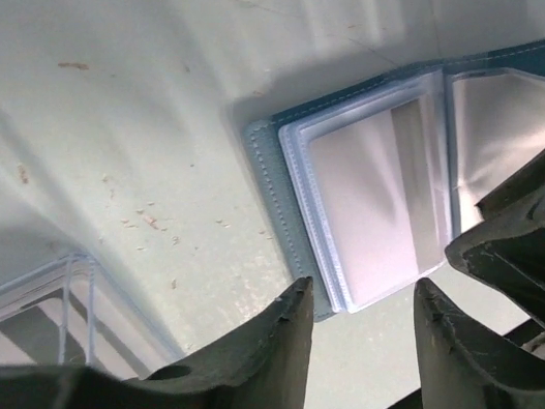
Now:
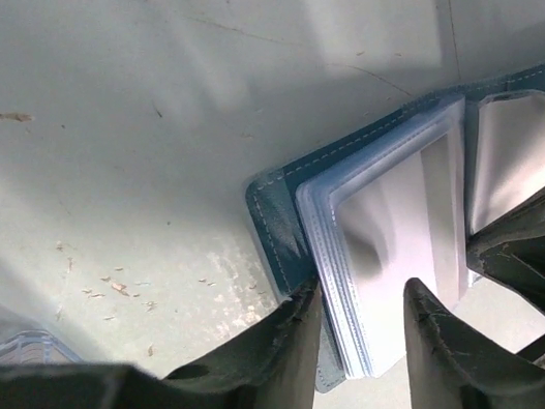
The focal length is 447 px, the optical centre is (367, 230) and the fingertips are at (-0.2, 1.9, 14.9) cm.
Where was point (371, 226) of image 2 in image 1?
[345, 174]
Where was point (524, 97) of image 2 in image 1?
[500, 75]
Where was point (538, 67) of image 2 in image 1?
[518, 47]
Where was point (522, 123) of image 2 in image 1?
[501, 99]
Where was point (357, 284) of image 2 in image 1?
[333, 228]
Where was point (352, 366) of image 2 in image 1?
[337, 302]
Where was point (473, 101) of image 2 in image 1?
[449, 75]
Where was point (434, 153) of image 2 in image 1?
[408, 115]
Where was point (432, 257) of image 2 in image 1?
[408, 216]
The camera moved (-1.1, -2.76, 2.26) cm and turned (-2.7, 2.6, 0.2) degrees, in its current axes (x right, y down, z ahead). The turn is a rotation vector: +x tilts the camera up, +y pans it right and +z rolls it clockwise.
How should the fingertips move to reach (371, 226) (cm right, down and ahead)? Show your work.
In image 1: (345, 174)
Lens distortion: small
Without the rotation = (345, 174) rotated by (2.7, -2.6, -0.2) degrees = (324, 152)
Disparity in y = 152 − 226 = -74 px
Pixels from centre = 152 − 230 = -78 px
Depth = (focal length × move down − pixels from centre × move ahead) ÷ disparity = (447 × (-2.76) − (-78) × 2.26) ÷ (-74) = (-1233.72 − (-176.28)) ÷ (-74) = -1057.44 ÷ (-74) = 14.3 cm
Right of the camera = (x − centre x) × depth ÷ focal length = (371 − 367) × 14.3 ÷ 447 = 0.1 cm
Down from the camera = (y − centre y) × depth ÷ focal length = (226 − 230) × 14.3 ÷ 447 = -0.1 cm
From the fingertips = (right, down, depth) − fingertips = (0.1, -0.1, 14.3) − (-0.2, 1.9, 14.9) = (0.3, -2.0, -0.6) cm
Between the fingers? no
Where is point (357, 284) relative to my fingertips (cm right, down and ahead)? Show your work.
In image 1: (333, 228)
Lens distortion: small
Without the rotation = (333, 228) rotated by (2.7, -2.6, -0.2) degrees = (312, 207)
Disparity in y = 207 − 284 = -77 px
Pixels from centre = 207 − 230 = -23 px
Depth = (focal length × move down − pixels from centre × move ahead) ÷ disparity = (447 × (-2.76) − (-23) × 2.26) ÷ (-77) = (-1233.72 − (-51.98)) ÷ (-77) = -1181.74 ÷ (-77) = 15.3 cm
Right of the camera = (x − centre x) × depth ÷ focal length = (357 − 367) × 15.3 ÷ 447 = -0.3 cm
Down from the camera = (y − centre y) × depth ÷ focal length = (284 − 230) × 15.3 ÷ 447 = 1.8 cm
From the fingertips = (right, down, depth) − fingertips = (-0.3, 1.8, 15.3) − (-0.2, 1.9, 14.9) = (-0.1, -0.1, 0.4) cm
Between the fingers? yes
